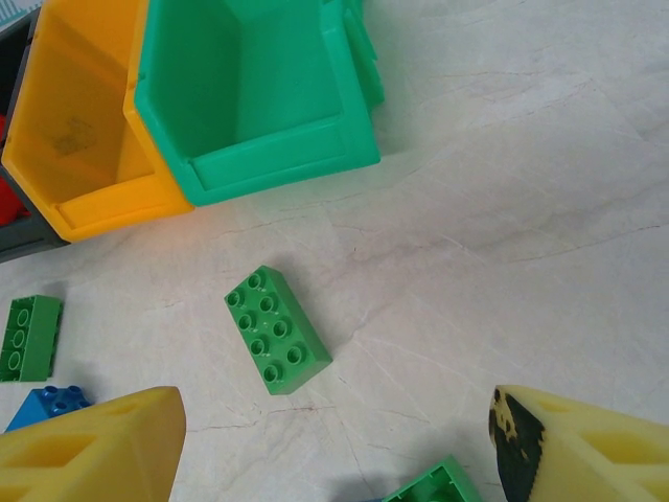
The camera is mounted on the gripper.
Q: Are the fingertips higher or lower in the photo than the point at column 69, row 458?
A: Higher
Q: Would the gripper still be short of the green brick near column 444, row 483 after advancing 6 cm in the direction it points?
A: No
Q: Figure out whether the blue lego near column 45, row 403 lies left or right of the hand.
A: Left
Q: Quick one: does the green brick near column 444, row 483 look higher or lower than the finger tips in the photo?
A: Lower
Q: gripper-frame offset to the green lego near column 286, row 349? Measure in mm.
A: Left: 23 mm, then down: 63 mm, then forward: 96 mm
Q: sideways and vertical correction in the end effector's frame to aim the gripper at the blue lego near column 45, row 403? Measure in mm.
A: Left: 186 mm, then down: 132 mm
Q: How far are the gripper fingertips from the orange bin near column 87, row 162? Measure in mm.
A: 311 mm
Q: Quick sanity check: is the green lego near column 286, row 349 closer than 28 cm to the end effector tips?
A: Yes
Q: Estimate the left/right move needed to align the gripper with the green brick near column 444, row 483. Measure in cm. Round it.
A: Right: 5 cm
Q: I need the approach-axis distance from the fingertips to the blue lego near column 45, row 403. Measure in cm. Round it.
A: 12 cm
